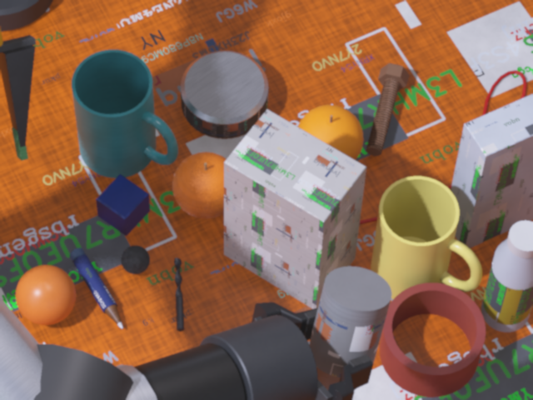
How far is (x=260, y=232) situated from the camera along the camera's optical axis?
1.706m

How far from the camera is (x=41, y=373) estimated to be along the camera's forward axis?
130.6cm

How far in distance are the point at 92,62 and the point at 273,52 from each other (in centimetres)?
21.5

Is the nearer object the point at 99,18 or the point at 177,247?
the point at 177,247

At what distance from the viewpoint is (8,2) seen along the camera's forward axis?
188.6cm

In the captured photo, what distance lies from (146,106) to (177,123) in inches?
4.36

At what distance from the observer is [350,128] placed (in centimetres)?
179.6

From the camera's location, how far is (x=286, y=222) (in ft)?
5.443

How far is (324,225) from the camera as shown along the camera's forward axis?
1.622 meters

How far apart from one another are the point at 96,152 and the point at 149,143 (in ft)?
0.171

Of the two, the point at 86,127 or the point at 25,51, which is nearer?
the point at 25,51

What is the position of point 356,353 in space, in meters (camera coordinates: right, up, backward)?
(0.068, -0.116, -1.440)

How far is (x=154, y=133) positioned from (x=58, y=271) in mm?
177

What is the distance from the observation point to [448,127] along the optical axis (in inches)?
73.41

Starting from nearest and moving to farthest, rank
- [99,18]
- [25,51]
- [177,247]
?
[25,51], [177,247], [99,18]

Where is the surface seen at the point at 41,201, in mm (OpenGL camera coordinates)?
(-214, -1, -1814)

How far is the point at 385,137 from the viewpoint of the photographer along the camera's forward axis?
1.840 m
